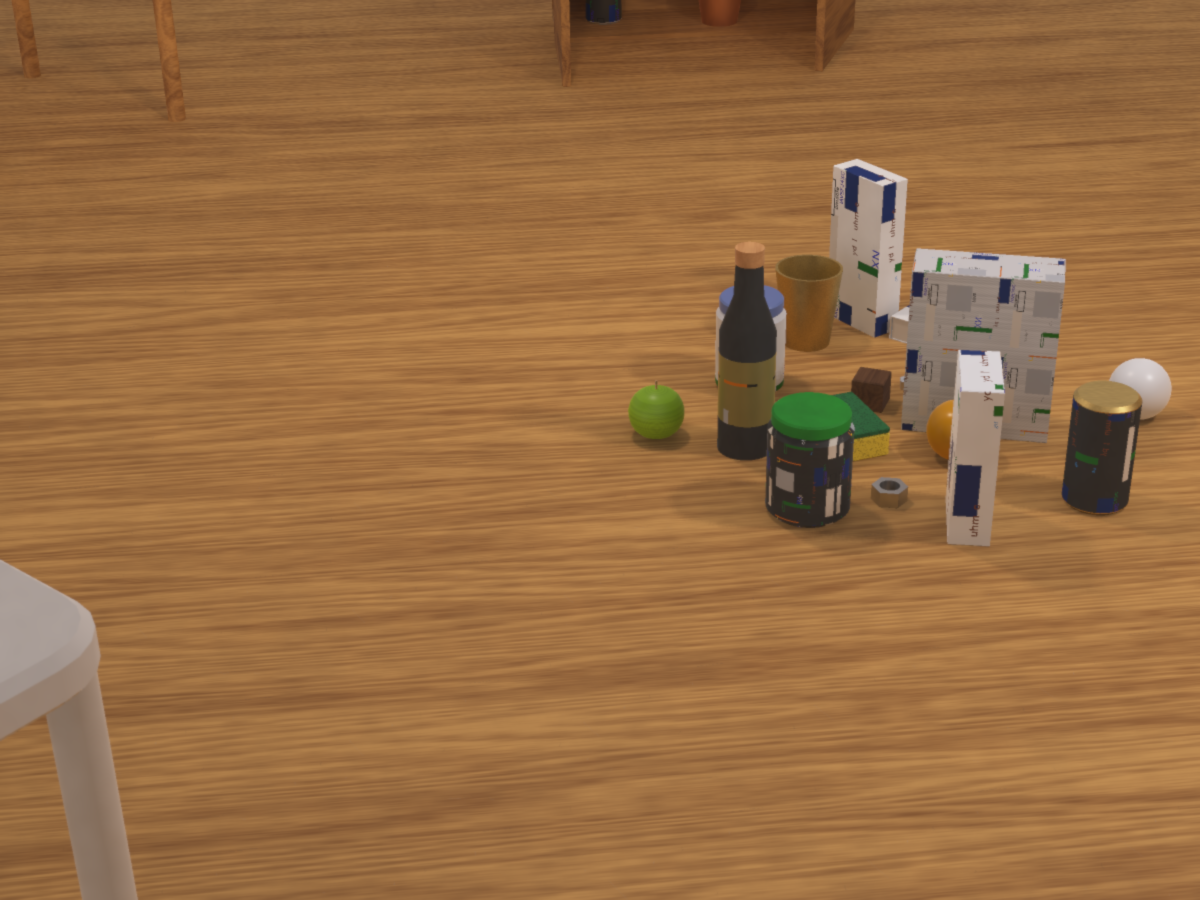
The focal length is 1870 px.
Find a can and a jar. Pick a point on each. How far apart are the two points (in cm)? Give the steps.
Can: at (1101, 447), depth ≈ 183.4 cm
Jar: at (809, 459), depth ≈ 181.8 cm
Offset in the image plane ≈ 28.8 cm
Depth offset = 183.4 − 181.8 = 1.6 cm
Total distance = √(offset in the image plane² + depth offset²) = √(28.8² + 1.6²) = 28.8 cm
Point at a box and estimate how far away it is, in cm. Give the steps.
Pixel: (974, 447)
Opposite edges: (966, 544), (983, 351)
Span in the image = √((983 − 966)² + (544 − 351)²) = 194 px
Real span ≈ 18.9 cm
Depth = focal length × real span / span in the image = 1870 × 18.9 / 194 = 182.2 cm
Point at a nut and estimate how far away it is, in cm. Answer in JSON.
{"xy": [889, 492], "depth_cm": 188.8}
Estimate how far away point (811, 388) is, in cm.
212.9
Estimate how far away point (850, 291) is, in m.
2.253
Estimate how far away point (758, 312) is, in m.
1.915
